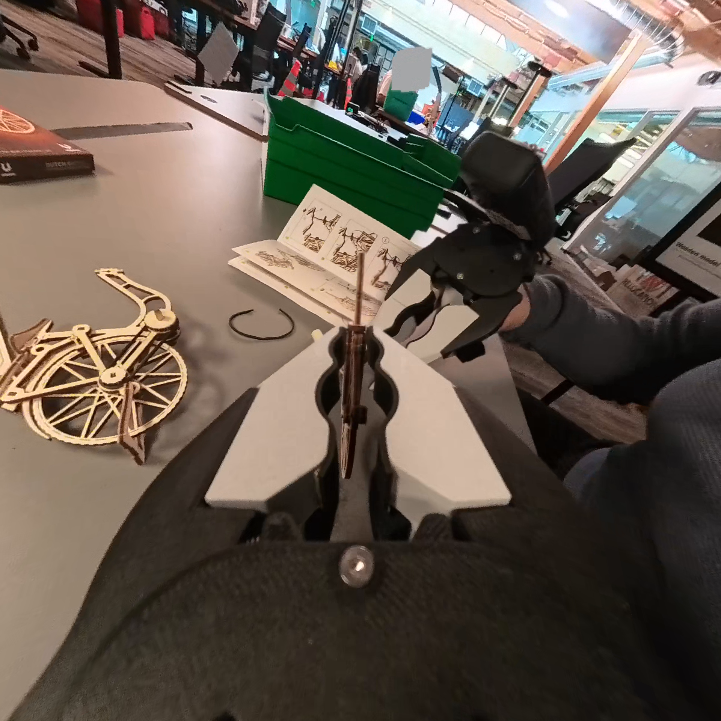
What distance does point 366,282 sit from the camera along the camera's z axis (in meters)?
0.37

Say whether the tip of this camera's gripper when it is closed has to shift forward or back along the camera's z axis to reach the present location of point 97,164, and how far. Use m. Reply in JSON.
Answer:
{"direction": "forward", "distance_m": 0.180}

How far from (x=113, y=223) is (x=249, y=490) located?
1.080 ft

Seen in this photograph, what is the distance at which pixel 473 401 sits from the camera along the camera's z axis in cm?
9.1

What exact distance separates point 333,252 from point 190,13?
6.89 m

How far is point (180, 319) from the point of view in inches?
9.06

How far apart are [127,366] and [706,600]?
1.235ft

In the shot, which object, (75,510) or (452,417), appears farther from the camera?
(75,510)

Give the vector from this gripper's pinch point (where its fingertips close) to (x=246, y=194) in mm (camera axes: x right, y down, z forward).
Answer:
(-163, -220, 277)

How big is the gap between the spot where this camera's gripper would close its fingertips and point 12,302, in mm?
219

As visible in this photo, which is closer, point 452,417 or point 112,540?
point 452,417

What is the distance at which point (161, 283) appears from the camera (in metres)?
0.25

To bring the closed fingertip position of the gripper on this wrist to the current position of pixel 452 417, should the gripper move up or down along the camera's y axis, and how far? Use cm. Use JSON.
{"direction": "down", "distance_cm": 3.1}

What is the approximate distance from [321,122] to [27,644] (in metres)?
0.70

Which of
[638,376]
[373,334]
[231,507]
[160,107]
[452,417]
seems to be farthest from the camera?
[160,107]

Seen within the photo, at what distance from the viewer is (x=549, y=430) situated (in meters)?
0.46

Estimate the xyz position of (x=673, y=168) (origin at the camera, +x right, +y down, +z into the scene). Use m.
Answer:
(4.673, -2.868, 4.516)

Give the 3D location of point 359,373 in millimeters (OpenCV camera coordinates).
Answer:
(-1, 6, 143)

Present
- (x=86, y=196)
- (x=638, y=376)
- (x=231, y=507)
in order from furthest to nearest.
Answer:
(x=638, y=376) → (x=86, y=196) → (x=231, y=507)

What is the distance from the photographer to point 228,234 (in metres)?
0.34

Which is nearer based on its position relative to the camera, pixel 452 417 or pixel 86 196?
pixel 452 417

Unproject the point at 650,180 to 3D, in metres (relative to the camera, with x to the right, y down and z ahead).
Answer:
(4.602, -2.851, 4.799)

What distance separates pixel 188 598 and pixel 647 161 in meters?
7.37

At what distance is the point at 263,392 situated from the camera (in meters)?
0.09

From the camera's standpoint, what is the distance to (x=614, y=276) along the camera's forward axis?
474.1cm

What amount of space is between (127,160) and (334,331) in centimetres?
42.7

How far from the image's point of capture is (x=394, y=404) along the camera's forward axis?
0.09m
